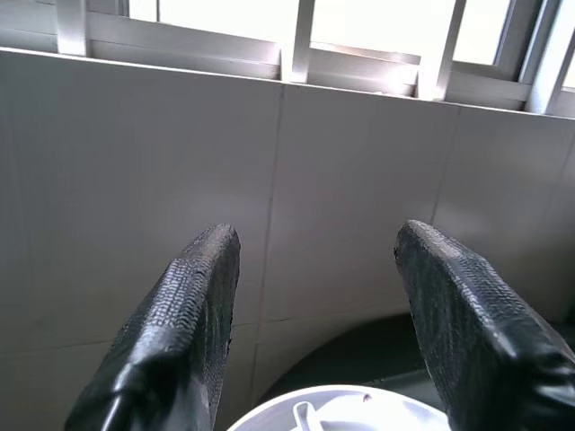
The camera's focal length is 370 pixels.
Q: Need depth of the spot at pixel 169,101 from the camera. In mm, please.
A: 271 mm
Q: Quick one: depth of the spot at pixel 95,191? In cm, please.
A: 27 cm
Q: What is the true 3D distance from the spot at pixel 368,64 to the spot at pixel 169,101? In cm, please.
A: 25 cm
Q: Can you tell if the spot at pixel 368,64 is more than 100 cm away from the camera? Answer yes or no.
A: No
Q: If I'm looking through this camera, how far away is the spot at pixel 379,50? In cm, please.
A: 44 cm
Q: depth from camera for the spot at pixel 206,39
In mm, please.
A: 345 mm
